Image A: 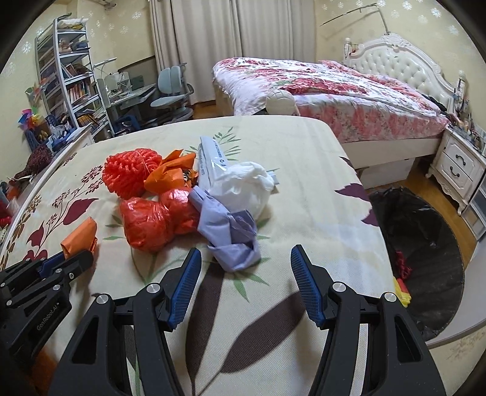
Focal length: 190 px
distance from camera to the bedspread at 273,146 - 0.252 meters
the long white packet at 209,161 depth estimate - 0.195 meters
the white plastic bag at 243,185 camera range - 0.139 meters
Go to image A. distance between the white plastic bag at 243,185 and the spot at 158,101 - 2.441 meters
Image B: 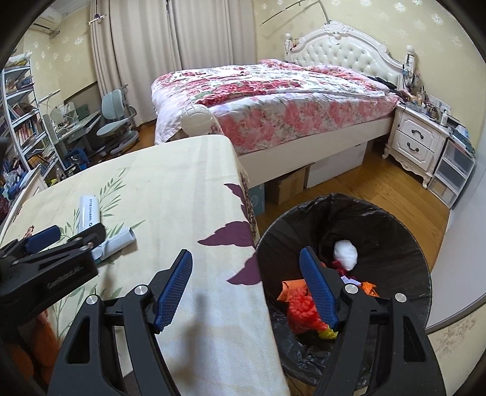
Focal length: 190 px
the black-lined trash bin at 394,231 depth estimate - 0.227 meters
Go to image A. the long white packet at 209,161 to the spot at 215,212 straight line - 0.085 meters
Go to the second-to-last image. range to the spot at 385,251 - 0.133 meters
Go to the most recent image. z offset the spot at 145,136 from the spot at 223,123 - 1.540 meters
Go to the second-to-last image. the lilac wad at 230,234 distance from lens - 0.129 meters
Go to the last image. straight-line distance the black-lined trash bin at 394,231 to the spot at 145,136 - 2.599 meters
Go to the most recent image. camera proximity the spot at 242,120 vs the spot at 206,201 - the spot at 206,201
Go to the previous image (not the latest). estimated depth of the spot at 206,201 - 0.133 meters
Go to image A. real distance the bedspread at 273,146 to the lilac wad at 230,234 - 0.168 meters
